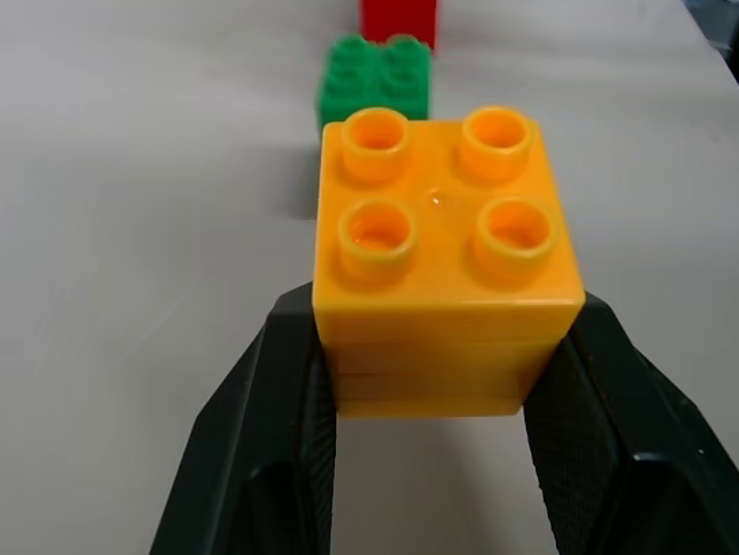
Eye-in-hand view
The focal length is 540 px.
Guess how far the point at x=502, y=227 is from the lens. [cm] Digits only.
7.1
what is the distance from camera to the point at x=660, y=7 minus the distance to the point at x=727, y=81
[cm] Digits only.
3.8
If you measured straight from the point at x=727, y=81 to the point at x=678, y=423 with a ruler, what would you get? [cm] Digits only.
22.0
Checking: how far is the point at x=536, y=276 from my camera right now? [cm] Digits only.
6.7
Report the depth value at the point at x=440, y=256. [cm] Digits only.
7.0
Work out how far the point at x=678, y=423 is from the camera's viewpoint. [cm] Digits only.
6.2
